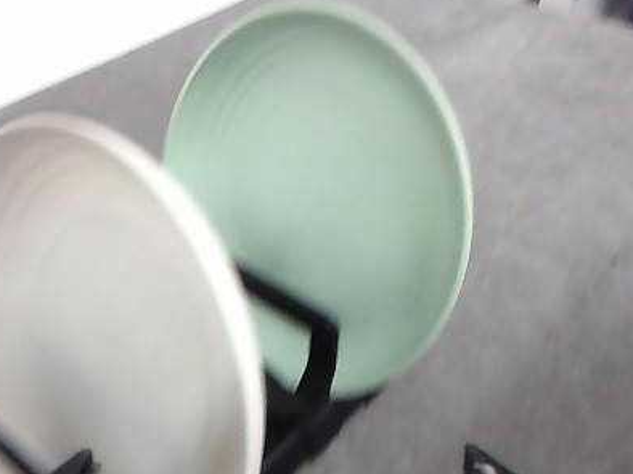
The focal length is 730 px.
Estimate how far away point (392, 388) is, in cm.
43.4
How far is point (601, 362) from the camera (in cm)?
44.2
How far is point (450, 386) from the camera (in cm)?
43.3
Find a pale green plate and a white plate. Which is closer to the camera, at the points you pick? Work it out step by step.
Pale green plate: at (315, 143), depth ≈ 39.7 cm
White plate: at (97, 325), depth ≈ 33.2 cm
Depths: 33.2 < 39.7
Closer to the camera: white plate
